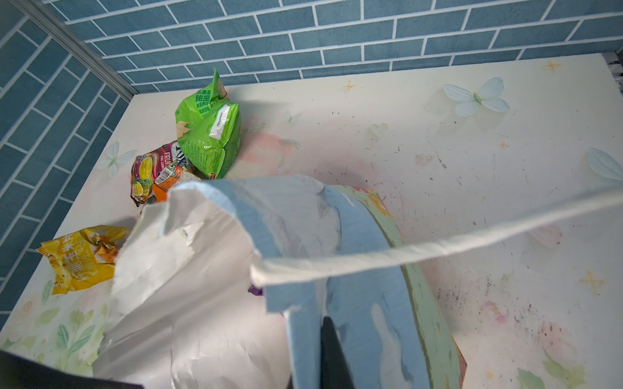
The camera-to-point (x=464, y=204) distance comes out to 35 cm.
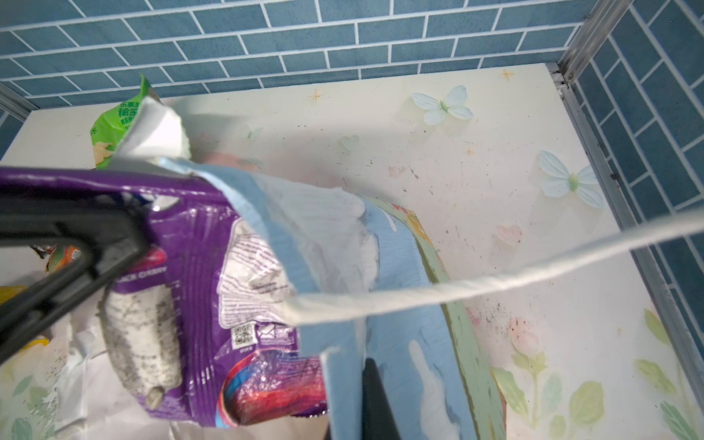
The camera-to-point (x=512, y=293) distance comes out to 34 cm.
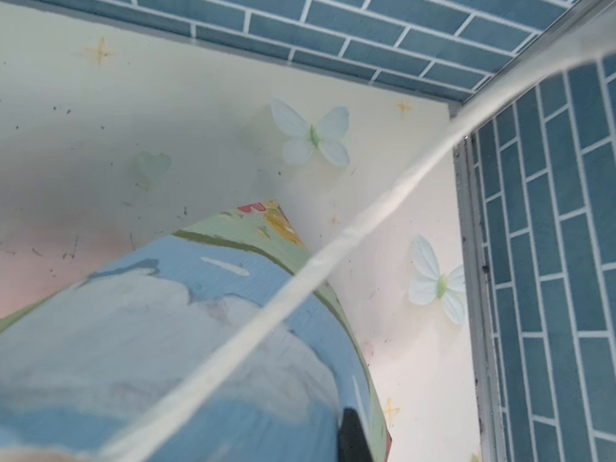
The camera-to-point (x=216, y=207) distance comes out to 42 cm.
